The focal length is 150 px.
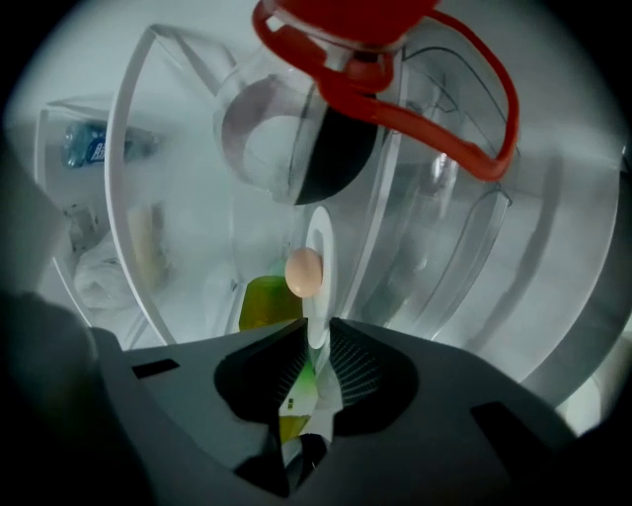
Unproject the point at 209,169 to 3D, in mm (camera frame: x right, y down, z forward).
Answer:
(-233, -175, 261)

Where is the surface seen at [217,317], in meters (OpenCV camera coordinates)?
(-0.224, 0.154, 0.286)

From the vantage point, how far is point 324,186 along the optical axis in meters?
0.08

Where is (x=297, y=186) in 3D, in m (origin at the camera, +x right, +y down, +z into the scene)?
(-0.010, -0.033, 0.073)

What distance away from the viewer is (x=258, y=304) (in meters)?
0.23

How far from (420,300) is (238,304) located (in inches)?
14.53

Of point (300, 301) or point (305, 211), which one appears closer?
point (300, 301)

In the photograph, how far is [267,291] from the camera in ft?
0.85

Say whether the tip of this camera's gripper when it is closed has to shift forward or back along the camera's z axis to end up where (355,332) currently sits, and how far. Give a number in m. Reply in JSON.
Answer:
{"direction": "back", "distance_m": 0.023}

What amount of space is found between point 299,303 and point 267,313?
6.0cm

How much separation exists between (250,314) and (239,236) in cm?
20.6

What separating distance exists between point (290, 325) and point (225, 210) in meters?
0.32

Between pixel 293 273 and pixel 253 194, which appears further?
pixel 253 194

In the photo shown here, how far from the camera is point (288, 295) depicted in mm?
260

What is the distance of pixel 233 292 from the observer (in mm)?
368

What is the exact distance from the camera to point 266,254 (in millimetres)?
380

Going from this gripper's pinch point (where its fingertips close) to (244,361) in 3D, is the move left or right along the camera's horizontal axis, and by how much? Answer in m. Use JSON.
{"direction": "left", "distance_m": 0.023}

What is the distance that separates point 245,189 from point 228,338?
31.6 centimetres

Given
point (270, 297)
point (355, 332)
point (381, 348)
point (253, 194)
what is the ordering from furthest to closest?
point (253, 194), point (270, 297), point (355, 332), point (381, 348)

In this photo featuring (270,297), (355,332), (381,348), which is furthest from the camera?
(270,297)

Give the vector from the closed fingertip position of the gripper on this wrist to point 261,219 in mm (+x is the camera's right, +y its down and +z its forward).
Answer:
(-125, -125, 232)

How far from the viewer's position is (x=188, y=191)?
0.27 meters

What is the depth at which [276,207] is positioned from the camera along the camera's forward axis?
33.1 centimetres

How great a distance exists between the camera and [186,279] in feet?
1.13

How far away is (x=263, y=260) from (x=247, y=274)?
6.5 centimetres

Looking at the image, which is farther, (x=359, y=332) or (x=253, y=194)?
(x=253, y=194)

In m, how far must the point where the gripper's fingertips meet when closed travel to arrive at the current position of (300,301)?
0.16
